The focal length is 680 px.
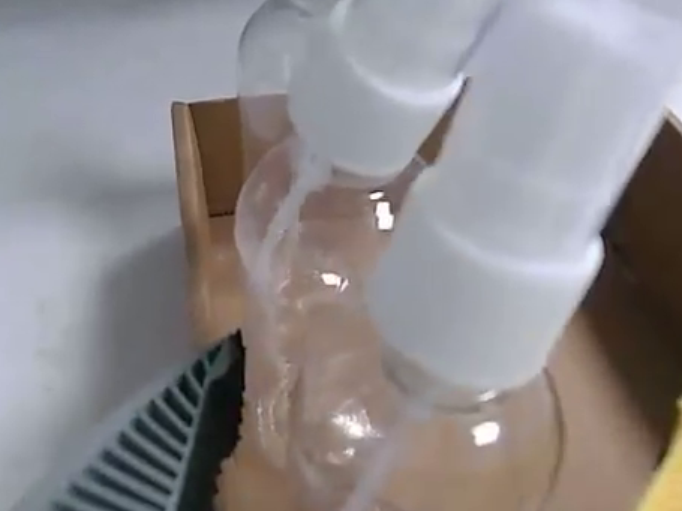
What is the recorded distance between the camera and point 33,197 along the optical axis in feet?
0.880

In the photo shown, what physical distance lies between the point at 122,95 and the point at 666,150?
0.232 metres

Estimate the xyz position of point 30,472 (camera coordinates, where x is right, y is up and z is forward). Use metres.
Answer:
(-0.091, -0.064, 0.194)

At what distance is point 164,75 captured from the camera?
0.329m

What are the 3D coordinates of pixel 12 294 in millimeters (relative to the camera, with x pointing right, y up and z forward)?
(-116, -14, 234)

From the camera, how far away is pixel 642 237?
0.245m

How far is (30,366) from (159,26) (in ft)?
0.708

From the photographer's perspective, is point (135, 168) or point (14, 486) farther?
point (135, 168)

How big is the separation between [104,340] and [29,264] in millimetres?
48

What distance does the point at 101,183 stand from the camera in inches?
10.81

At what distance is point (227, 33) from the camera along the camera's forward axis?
35.7 centimetres

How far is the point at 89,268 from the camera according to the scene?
0.243 meters

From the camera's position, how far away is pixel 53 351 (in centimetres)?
21.9

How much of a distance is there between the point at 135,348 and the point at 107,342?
10 mm

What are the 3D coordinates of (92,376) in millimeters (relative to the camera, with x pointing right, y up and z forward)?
(-80, -39, 214)

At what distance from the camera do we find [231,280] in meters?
0.240

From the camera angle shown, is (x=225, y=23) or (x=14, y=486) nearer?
(x=14, y=486)

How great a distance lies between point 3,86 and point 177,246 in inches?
5.71

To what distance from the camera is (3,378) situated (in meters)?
0.212

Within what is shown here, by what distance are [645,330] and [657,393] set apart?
0.080 ft
